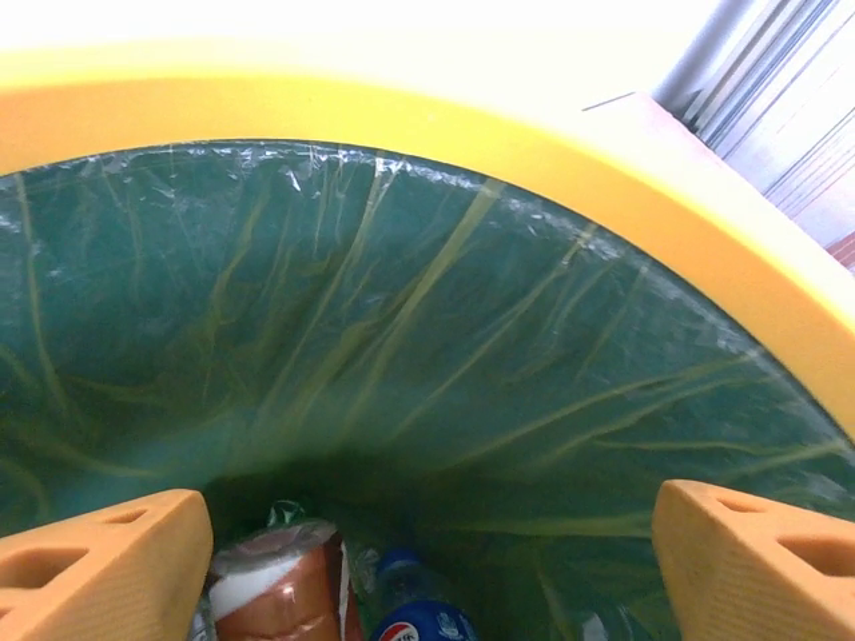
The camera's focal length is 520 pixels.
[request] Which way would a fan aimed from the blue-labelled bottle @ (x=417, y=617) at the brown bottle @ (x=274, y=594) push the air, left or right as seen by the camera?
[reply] left
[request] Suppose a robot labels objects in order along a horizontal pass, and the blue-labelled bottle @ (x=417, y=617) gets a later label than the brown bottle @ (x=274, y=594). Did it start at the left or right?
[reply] left
